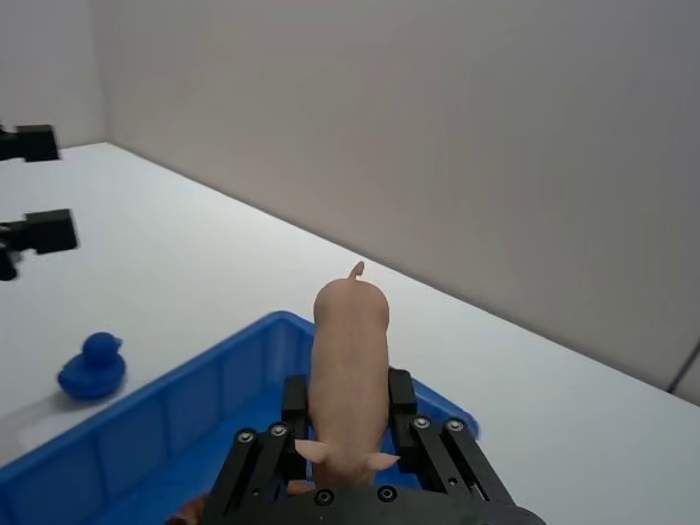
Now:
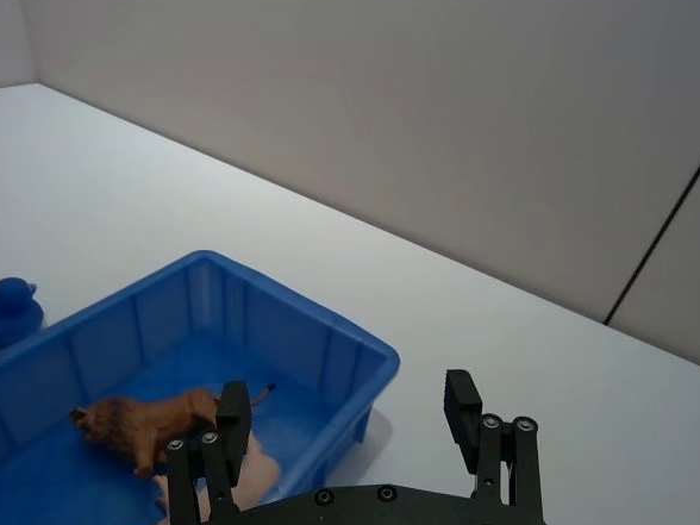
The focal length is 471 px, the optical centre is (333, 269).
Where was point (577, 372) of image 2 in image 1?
[647, 442]
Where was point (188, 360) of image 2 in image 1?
[262, 416]
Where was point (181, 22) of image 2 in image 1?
[250, 93]
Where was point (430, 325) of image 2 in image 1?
[492, 388]
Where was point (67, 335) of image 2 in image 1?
[165, 389]
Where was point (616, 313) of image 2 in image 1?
[680, 383]
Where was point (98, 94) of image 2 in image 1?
[165, 154]
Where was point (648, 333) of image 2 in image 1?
out of view
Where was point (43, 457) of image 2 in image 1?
[134, 508]
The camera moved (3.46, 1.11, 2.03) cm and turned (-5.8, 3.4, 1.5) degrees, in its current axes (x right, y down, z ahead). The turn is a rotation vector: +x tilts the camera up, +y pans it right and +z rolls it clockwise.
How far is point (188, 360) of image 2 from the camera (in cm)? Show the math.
In image 1: (262, 416)
Lens distortion: small
Corrected for the turn = (262, 416) rotated by (5.8, -3.4, -1.5) degrees = (239, 368)
Shift in x = 239 - 188 = 51 px
Pixels from centre = 239 - 333 = -94 px
Depth = (focal length * move right - pixels from centre * move ahead) / shift = (471 * 3.46 - (-94) * 2.03) / 51 = (1629.66 - (-190.82)) / 51 = 1820.48 / 51 = 35.7 cm
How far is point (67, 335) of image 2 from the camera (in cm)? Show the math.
In image 1: (165, 389)
Lens distortion: small
Corrected for the turn = (165, 389) rotated by (5.8, -3.4, -1.5) degrees = (139, 346)
Shift in x = 139 - 67 = 72 px
Pixels from centre = 139 - 333 = -194 px
Depth = (focal length * move right - pixels from centre * move ahead) / shift = (471 * 3.46 - (-194) * 2.03) / 72 = (1629.66 - (-393.82)) / 72 = 2023.48 / 72 = 28.1 cm
